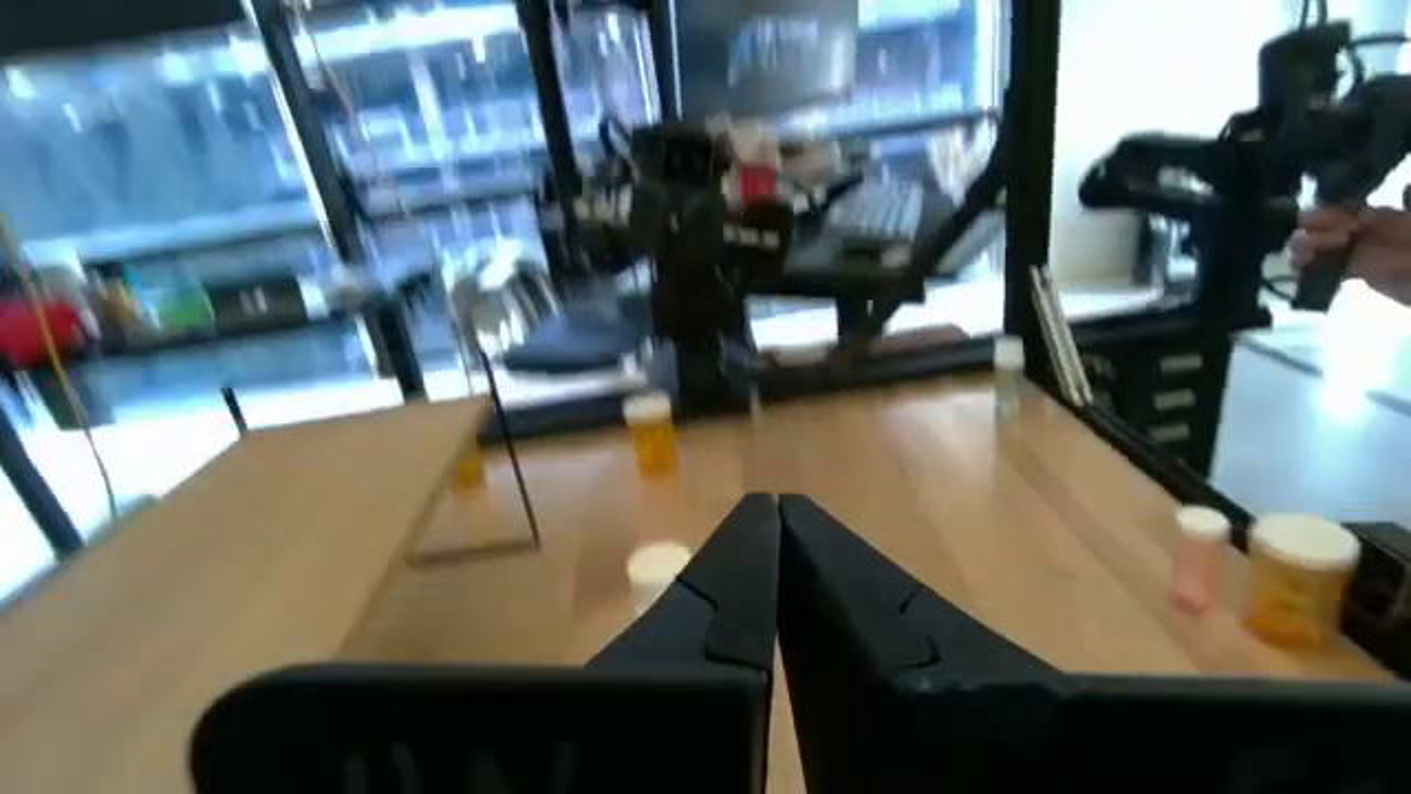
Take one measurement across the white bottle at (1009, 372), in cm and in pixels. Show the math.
Physical size ≈ 8.0 cm
Opposite edges: (1009, 336), (1009, 415)
Size in pixels = 415 - 336 = 79 px
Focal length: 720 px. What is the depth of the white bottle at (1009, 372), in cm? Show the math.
Depth = focal length × physical size / size in pixels = 720 × 8.0 / 79 = 72.9 cm
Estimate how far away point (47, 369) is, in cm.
177.5
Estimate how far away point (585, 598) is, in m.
0.517
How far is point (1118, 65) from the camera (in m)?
0.970
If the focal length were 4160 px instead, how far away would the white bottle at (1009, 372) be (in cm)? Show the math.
Depth = focal length × physical size / size in pixels = 4160 × 8.0 / 79 = 421.3 cm
